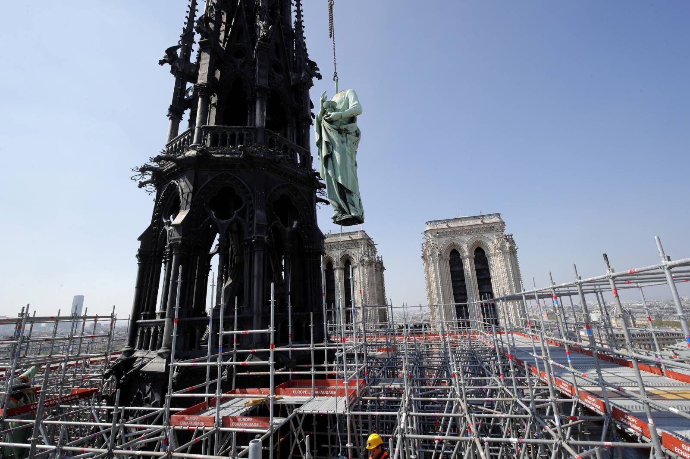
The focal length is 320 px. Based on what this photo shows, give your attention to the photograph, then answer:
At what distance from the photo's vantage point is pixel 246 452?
735cm

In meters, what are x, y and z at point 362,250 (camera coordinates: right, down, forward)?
(2.15, 2.57, 38.47)

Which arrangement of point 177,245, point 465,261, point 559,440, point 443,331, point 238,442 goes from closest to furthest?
point 559,440 < point 238,442 < point 177,245 < point 443,331 < point 465,261

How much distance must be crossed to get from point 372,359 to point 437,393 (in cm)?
299

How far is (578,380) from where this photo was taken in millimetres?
7203

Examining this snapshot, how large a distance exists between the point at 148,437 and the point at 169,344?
7.93 feet

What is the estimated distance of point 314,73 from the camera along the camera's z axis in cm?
1744

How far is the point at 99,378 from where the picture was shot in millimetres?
14195

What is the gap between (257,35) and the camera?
14.4 m

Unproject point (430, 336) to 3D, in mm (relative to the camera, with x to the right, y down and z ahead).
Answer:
(6287, 7879, 23625)

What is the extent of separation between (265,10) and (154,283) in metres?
12.4

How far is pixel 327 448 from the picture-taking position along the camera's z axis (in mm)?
10086

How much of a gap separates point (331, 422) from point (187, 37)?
57.7ft

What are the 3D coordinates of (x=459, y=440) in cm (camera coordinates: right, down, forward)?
(209, 385, 583)

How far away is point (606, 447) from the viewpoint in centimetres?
464

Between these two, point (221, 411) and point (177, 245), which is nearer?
point (221, 411)

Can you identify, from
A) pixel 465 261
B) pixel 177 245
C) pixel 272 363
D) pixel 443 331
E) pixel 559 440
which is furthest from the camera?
pixel 465 261

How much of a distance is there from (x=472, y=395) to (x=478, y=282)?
24.6m

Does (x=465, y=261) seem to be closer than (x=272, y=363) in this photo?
No

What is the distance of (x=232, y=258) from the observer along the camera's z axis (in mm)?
14898

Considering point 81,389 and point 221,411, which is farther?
point 81,389

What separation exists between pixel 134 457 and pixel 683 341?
63.1 ft

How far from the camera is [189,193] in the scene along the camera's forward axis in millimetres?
11461
